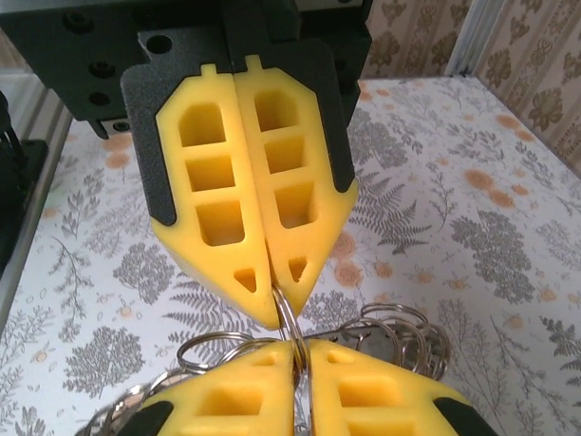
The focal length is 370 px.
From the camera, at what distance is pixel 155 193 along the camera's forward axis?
8.7 cm

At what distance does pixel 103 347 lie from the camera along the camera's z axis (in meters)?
0.322

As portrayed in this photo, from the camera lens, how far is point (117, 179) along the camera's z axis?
460 mm

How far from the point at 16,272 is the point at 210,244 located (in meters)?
0.367

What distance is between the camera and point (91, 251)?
0.388 metres

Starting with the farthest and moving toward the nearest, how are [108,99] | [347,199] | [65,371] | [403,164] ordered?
[403,164]
[65,371]
[108,99]
[347,199]

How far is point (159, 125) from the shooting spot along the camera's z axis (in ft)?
0.289

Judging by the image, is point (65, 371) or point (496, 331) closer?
point (65, 371)

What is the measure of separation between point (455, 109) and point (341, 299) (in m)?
0.434

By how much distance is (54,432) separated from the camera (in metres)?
0.278

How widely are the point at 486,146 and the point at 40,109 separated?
67.2 cm

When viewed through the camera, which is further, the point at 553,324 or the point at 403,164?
the point at 403,164

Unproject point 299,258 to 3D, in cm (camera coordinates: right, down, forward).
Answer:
(0.2, 1.0, 9.3)

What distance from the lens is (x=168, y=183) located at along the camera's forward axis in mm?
88

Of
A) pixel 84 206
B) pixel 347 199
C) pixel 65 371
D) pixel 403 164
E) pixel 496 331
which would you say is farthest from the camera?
pixel 403 164

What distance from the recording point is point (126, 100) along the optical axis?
88 millimetres

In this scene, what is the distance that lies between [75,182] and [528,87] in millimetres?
725

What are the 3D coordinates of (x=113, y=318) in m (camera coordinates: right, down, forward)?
(-0.162, 0.092, 0.340)

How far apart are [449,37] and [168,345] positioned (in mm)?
756

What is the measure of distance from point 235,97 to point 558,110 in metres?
0.676

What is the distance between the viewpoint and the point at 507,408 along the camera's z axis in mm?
307

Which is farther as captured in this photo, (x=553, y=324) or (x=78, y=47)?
(x=553, y=324)

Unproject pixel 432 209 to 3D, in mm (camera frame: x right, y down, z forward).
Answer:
(178, -11, 460)
